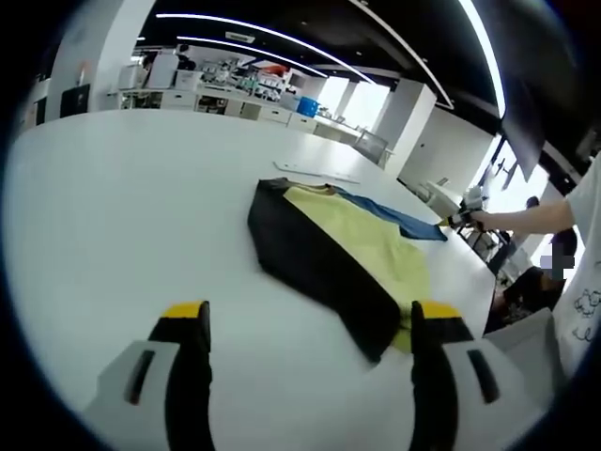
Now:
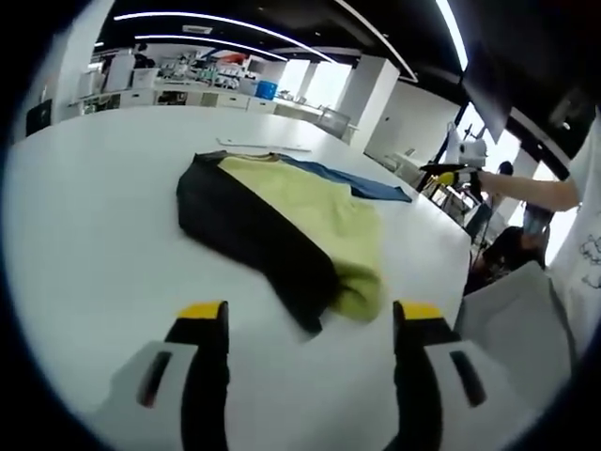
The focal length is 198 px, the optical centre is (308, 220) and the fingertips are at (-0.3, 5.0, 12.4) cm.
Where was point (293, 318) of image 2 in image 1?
[360, 352]
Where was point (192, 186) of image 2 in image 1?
[263, 216]
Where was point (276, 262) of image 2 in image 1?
[346, 301]
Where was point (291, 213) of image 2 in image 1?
[354, 252]
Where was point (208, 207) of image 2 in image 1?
[278, 239]
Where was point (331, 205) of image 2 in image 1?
[385, 245]
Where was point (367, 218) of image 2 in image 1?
[415, 260]
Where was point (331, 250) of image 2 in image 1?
[390, 291]
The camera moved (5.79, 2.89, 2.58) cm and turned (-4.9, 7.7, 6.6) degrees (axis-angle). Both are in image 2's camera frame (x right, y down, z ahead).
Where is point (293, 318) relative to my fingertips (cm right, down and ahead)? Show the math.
Same point in image 1: (360, 352)
Lens distortion: too large to triangulate
Depth ≈ 16.0 cm
Right of the camera ≈ -1.3 cm
Down from the camera ≈ 8.7 cm
From the fingertips = (right, down, depth) - fingertips = (-1.3, 8.7, 16.0) - (-0.3, 5.0, 12.4) = (-1.0, 3.7, 3.6) cm
Would the fingertips close on that exact spot? no
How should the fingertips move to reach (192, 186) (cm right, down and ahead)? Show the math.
Same point in image 1: (263, 216)
Lens distortion: too large to triangulate
Depth ≈ 24.0 cm
Right of the camera ≈ -16.2 cm
Down from the camera ≈ -4.7 cm
From the fingertips = (right, down, depth) - fingertips = (-16.2, -4.7, 24.0) - (-0.3, 5.0, 12.4) = (-15.9, -9.7, 11.6) cm
Would the fingertips close on that exact spot? no
